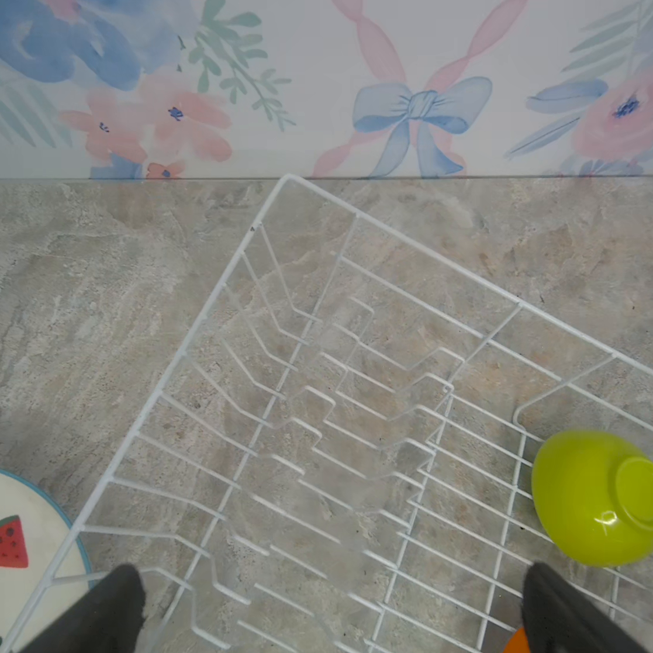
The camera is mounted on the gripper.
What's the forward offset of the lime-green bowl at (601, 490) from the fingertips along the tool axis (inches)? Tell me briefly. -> Around 6.7 in to go.
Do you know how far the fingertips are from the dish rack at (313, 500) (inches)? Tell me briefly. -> Close to 10.0 in.
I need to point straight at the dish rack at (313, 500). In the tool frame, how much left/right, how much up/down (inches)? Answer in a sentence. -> Shift 0.6 in left and 6.5 in down.
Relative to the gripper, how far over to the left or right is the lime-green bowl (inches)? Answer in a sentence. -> That's 8.5 in right.
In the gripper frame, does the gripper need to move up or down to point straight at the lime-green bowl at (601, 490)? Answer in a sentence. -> Shift down.
